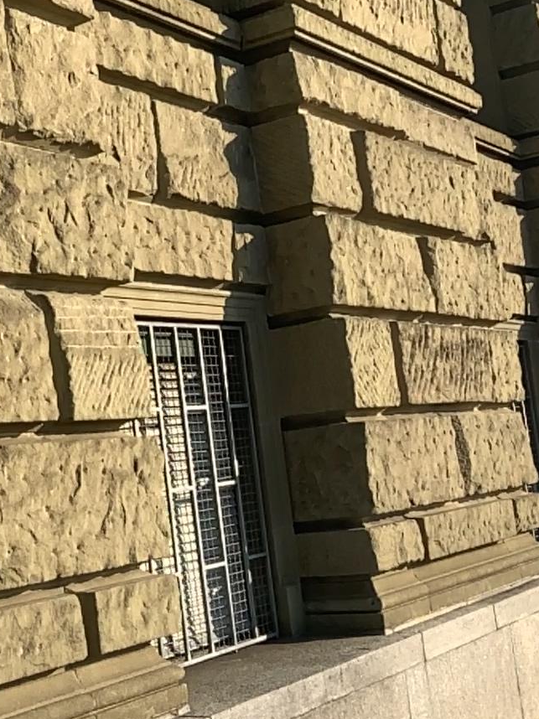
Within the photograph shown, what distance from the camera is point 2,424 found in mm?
4131

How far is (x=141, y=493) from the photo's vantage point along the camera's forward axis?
4759 mm

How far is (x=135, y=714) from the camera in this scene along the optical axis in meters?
4.47

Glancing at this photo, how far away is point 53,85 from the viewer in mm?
4835

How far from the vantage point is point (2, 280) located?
4.27 meters
